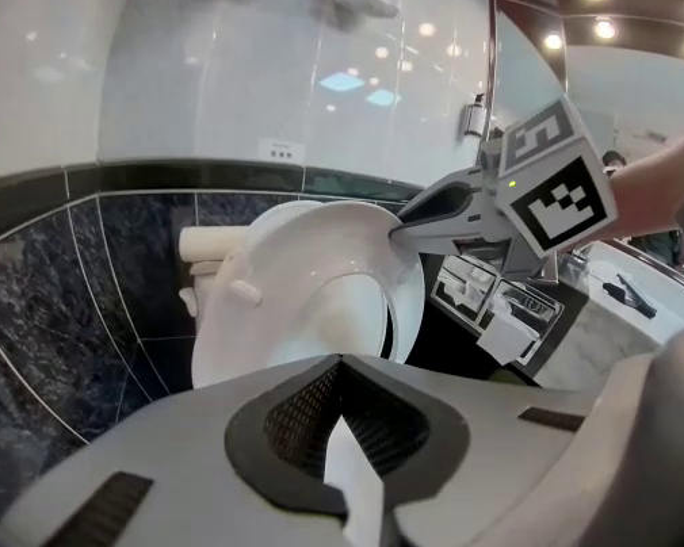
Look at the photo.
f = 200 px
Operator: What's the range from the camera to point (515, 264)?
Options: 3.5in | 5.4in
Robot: 5.4in
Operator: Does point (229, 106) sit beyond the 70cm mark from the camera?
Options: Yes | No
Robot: No
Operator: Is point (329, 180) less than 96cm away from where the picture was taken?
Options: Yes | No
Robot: Yes
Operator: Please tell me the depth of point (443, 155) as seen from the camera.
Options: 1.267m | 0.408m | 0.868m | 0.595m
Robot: 0.595m
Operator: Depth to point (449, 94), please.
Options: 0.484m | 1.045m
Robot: 0.484m
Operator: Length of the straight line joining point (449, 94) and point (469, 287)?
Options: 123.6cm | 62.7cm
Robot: 62.7cm
